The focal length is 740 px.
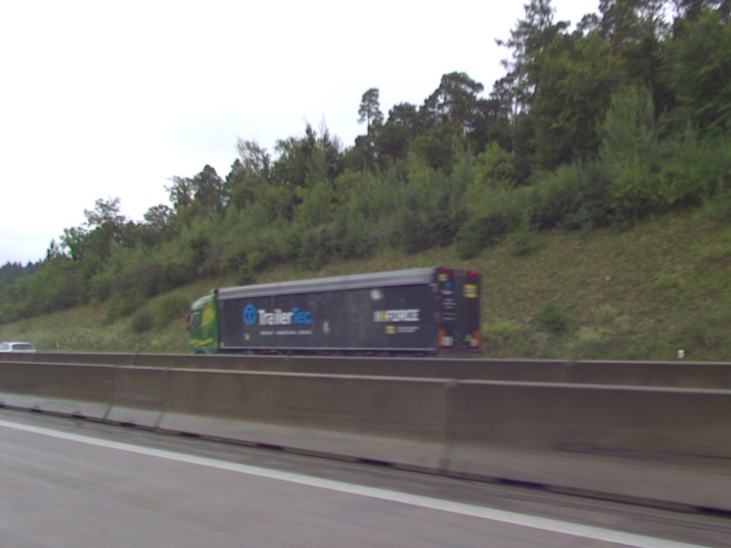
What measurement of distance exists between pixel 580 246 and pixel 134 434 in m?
32.2

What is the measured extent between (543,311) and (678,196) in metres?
10.6

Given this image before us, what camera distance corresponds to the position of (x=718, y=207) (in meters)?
35.6

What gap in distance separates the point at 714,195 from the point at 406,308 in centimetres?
1882

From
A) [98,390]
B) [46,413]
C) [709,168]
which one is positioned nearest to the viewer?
[98,390]

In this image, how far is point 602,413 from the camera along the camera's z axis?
22.3 ft

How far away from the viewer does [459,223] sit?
160 feet

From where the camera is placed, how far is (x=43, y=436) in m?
11.8

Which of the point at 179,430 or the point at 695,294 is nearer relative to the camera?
the point at 179,430

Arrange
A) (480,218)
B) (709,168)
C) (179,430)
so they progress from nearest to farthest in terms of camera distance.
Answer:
1. (179,430)
2. (709,168)
3. (480,218)

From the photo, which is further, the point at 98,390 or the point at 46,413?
the point at 46,413

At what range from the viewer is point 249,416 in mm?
10522

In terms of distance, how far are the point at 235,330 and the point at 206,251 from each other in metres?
37.5

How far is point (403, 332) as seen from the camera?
26.8 m

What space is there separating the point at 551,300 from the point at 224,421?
27729 millimetres

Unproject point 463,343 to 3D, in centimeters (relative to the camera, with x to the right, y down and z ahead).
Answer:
(337, 229, 2498)

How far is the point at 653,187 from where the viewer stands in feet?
128

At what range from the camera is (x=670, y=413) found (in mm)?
6332

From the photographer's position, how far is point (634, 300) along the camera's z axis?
108 ft

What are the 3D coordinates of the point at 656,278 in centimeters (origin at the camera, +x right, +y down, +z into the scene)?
(1356, 22, 3391)

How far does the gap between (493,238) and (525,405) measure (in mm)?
39793

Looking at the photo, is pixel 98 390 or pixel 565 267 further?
pixel 565 267

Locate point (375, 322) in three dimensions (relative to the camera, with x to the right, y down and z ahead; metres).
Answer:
(0.40, 1.79, 27.85)
